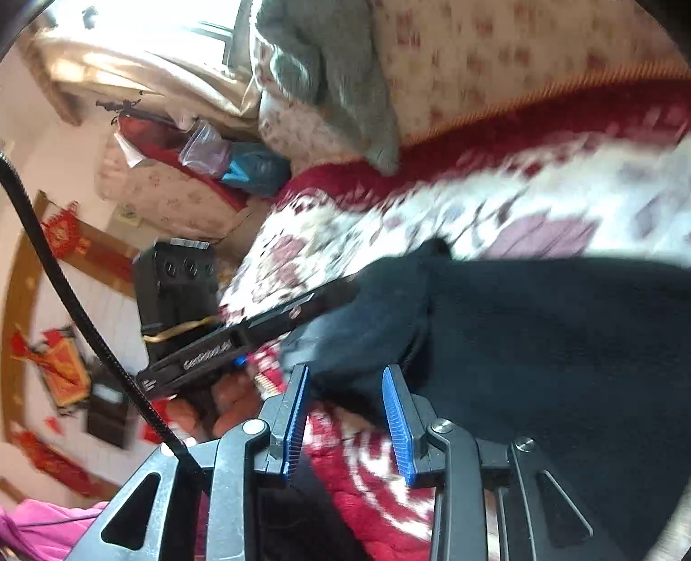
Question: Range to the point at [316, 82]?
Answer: 0.447 m.

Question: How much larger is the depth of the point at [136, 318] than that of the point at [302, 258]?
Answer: 1.062 m.

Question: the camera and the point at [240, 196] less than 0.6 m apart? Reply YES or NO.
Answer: NO.

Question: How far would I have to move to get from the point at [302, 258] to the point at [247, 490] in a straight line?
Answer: 0.542 m.

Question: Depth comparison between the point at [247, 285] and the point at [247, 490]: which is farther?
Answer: The point at [247, 285].

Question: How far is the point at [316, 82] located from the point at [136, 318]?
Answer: 2.020 m.

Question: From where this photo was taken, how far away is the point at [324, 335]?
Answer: 0.314 m.

